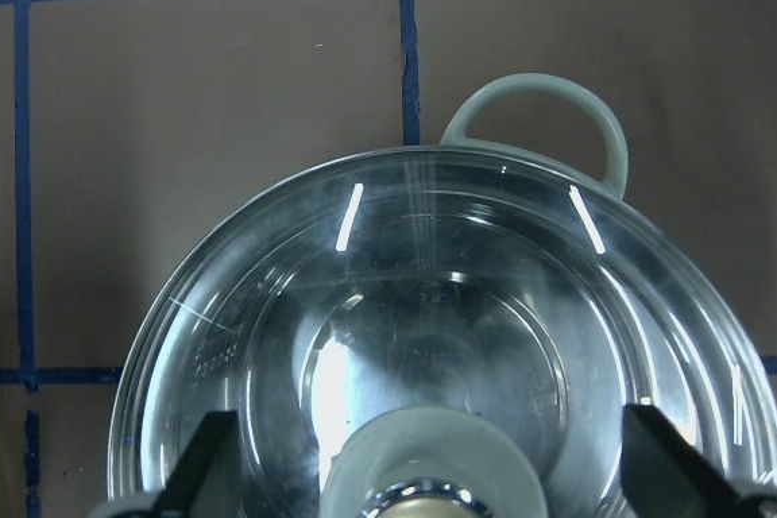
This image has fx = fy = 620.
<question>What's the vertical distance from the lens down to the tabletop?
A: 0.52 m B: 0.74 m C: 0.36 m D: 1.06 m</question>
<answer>C</answer>
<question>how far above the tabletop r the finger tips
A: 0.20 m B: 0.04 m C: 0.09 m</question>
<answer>A</answer>
